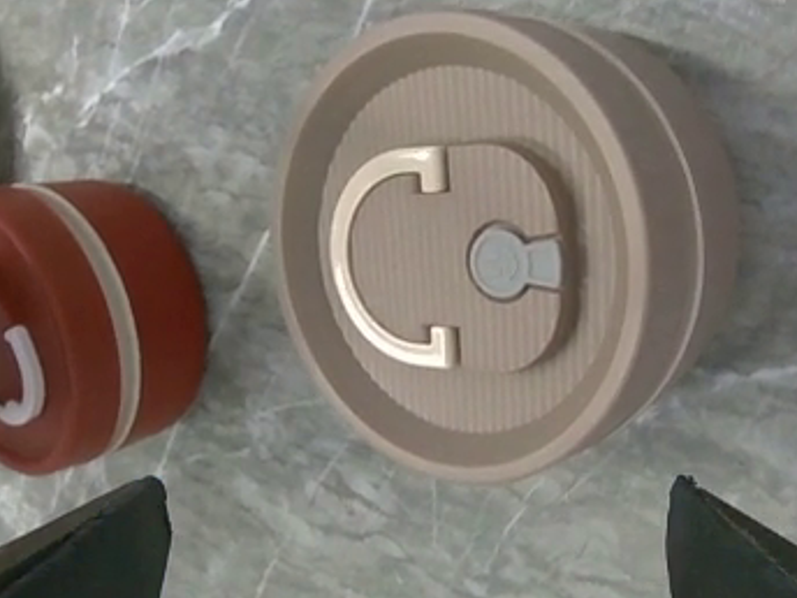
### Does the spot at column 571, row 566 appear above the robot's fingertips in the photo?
Nope.

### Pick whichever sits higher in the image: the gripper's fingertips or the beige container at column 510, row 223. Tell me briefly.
In the image, the beige container at column 510, row 223 appears higher than the gripper's fingertips.

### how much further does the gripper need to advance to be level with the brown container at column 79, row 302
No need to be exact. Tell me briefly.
Estimated 16 cm.

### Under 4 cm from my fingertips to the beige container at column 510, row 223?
Nope.

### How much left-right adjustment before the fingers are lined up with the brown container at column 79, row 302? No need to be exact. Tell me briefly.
Roughly 13 cm to the left for the brown container at column 79, row 302.

